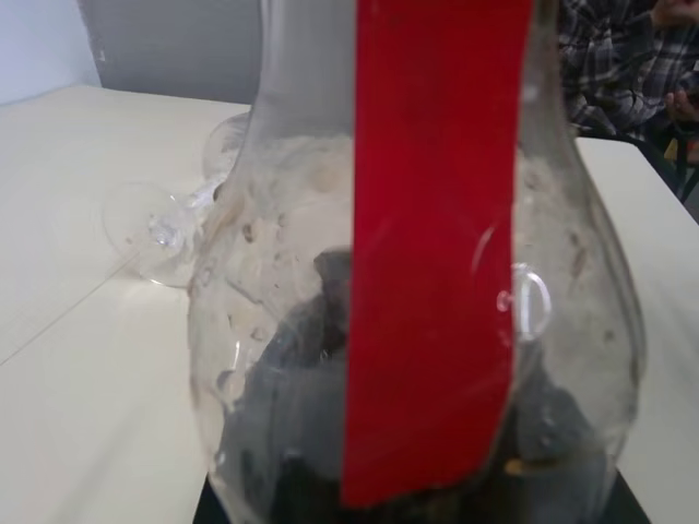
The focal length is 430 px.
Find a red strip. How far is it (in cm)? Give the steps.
Pixel: (438, 60)
Endpoints: (354, 250), (511, 255)
Apparent size = sqrt((511 - 354)^2 + (255 - 250)^2) = 157 px
Real size ≈ 2.2 cm
Distance from the camera = focal length * real size / apparent size = 430 * 2.2 / 157 = 6.0 cm
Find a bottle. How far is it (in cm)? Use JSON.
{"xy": [309, 275], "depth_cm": 9.3}
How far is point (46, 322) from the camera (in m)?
0.232
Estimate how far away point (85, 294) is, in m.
0.253
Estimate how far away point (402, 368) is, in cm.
5.7
